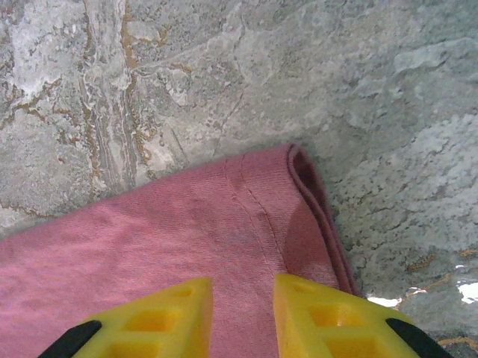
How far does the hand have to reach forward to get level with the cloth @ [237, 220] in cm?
It's 1.2 centimeters.
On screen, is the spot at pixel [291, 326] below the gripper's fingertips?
Yes.
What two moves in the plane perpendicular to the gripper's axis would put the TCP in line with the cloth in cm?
0.2 centimeters left and 1.9 centimeters up should do it.
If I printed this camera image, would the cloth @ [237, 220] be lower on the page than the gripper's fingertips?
No.
